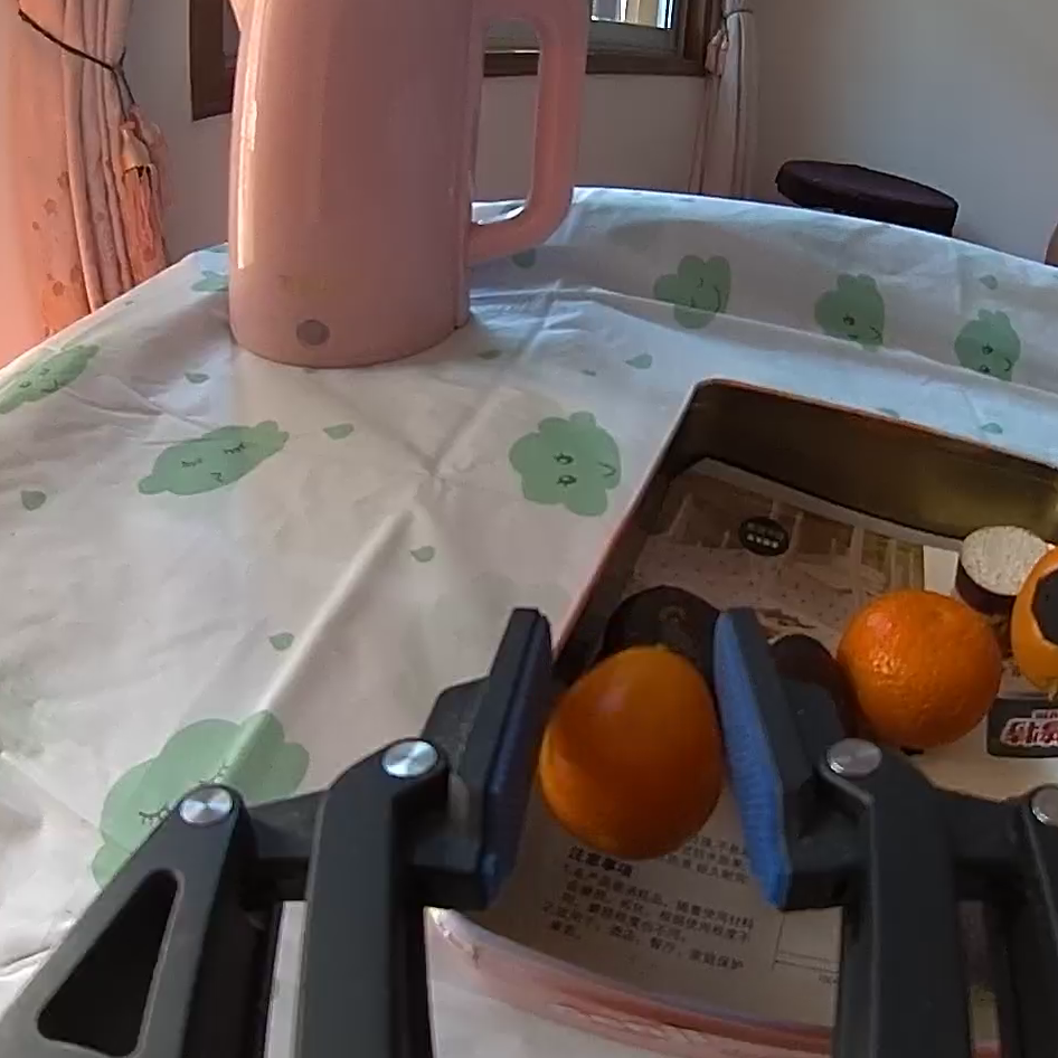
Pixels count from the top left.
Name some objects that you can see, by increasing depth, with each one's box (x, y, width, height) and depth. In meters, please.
dark round object: [771, 633, 94, 103]; 0.160 m
dark round object: [601, 586, 118, 101]; 0.174 m
dark round object: [954, 526, 97, 99]; 0.192 m
black round stool: [775, 160, 183, 76]; 1.866 m

